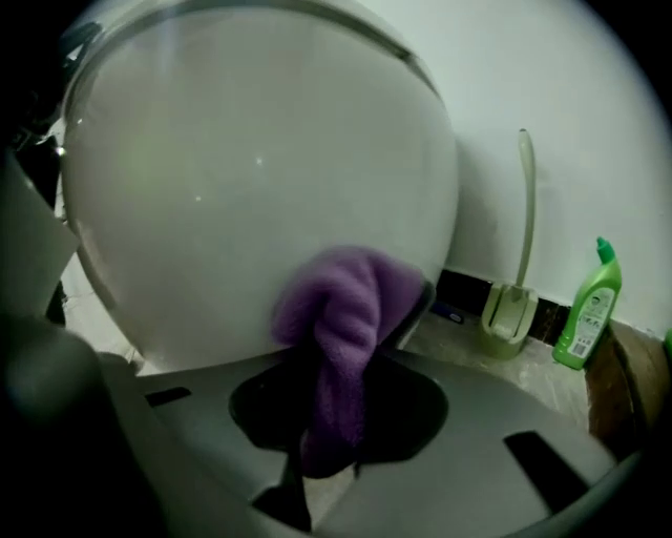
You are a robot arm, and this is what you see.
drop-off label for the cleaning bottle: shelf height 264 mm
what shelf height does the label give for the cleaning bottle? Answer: the label gives a shelf height of 264 mm.
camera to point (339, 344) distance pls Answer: 7.9 centimetres
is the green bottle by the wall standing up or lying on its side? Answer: it's standing upright, leaning a little.
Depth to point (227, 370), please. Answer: 6.2 centimetres
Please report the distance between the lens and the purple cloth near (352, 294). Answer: 8.3 centimetres
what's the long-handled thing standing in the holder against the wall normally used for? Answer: it looks like a toilet brush, which is used for scrubbing toilets.
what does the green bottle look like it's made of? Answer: plastic
